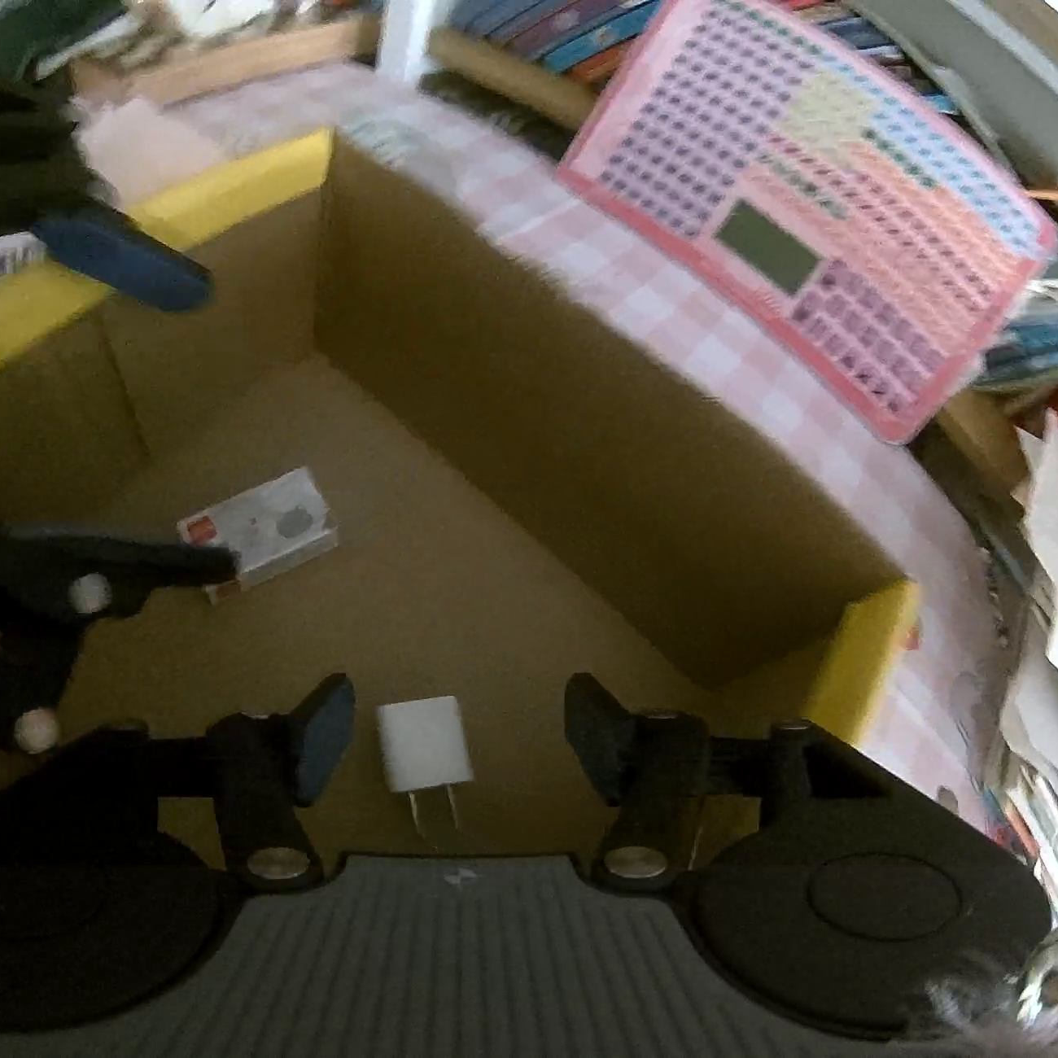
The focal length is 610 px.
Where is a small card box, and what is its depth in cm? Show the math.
Pixel: (268, 528)
Endpoints: (241, 492), (279, 575)
Span in the image = sqrt((279 - 241)^2 + (575 - 492)^2) = 91 px
True span: about 3.4 cm
Distance from the camera = focal length * true span / span in the image = 610 * 3.4 / 91 = 22.8 cm
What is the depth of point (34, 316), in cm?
13.5
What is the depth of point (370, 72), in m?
0.45
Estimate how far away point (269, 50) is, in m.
0.39
